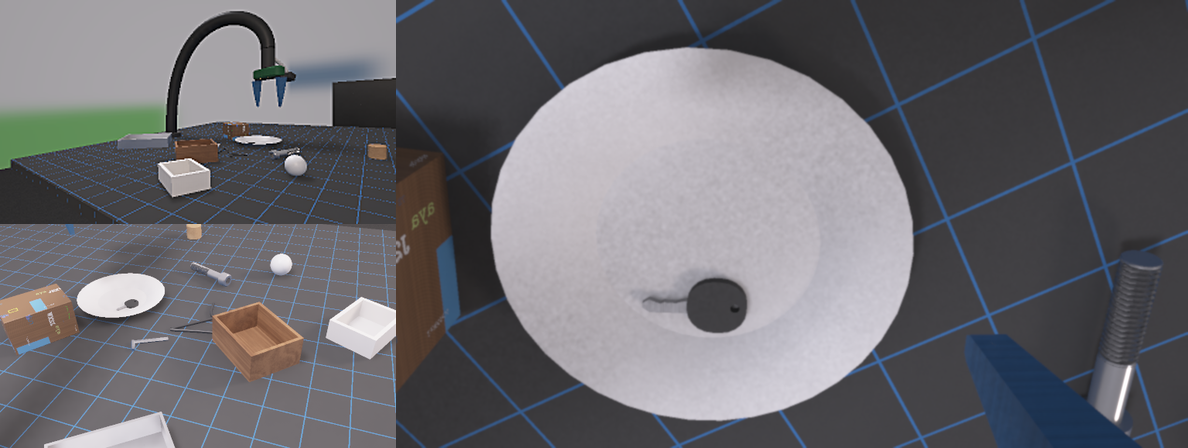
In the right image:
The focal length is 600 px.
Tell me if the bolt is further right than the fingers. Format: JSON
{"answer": true}
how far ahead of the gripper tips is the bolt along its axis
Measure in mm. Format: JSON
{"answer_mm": 118}
